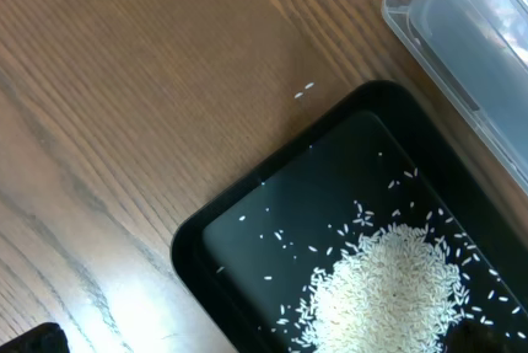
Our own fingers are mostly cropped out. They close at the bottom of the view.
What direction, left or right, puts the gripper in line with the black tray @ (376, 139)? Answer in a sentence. With respect to the fingers, the black tray is located on the right.
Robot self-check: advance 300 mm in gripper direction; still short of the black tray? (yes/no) no
